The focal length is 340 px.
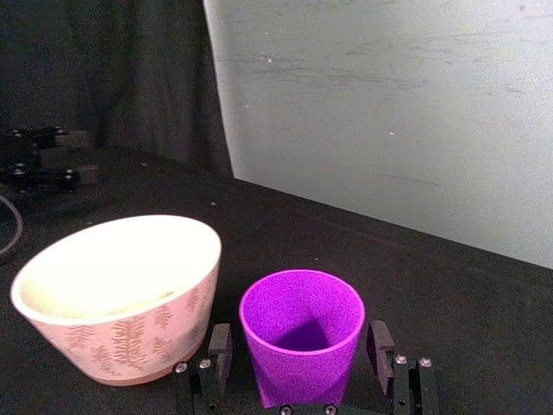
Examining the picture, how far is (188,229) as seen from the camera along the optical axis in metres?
0.29

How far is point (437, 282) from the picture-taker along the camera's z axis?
32.4 centimetres

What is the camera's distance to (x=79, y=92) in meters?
0.78

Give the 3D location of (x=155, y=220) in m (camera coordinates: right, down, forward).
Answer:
(-0.105, 0.010, 0.296)

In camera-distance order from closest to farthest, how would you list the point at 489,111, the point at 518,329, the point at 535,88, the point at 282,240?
the point at 518,329, the point at 282,240, the point at 535,88, the point at 489,111

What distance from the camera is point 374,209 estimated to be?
78.3cm

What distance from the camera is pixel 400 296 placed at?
310 millimetres

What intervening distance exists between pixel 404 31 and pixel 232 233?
0.49 meters

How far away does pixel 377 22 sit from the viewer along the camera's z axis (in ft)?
2.08

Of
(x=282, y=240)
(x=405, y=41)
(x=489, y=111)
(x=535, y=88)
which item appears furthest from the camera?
(x=405, y=41)

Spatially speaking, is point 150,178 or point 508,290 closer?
point 508,290

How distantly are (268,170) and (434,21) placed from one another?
52.7 cm

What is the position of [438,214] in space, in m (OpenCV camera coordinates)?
(0.332, 0.014, 0.692)

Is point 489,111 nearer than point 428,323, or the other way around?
point 428,323

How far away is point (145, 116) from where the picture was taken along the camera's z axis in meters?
0.90

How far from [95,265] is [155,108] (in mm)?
721

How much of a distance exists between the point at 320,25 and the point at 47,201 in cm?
61.3

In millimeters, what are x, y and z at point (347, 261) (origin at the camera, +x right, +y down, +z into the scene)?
(77, 57, 363)

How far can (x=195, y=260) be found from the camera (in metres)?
0.29

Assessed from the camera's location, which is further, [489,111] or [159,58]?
[159,58]

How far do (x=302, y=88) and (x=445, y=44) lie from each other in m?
0.31

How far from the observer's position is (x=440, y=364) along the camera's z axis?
245 mm

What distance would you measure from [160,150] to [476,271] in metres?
0.83
